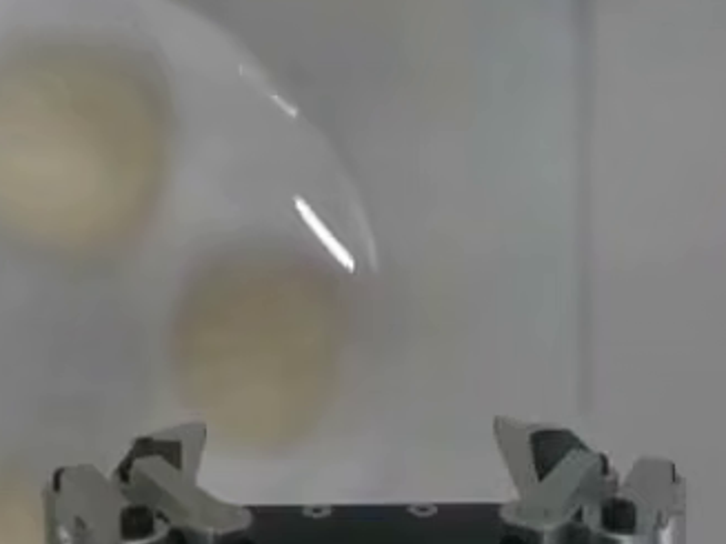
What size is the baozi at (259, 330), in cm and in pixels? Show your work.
True span ≈ 9.4 cm
Edges: (259, 249), (259, 449)
Span in the image = 449 - 249 = 200 px
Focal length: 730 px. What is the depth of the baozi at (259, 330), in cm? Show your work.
Distance = focal length × true span / span in the image = 730 × 9.4 / 200 = 34.3 cm
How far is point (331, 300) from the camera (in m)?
0.366
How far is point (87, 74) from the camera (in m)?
0.305
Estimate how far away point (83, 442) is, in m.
0.302
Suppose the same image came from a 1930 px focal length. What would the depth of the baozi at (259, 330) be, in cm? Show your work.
Distance = focal length × true span / span in the image = 1930 × 9.4 / 200 = 90.7 cm
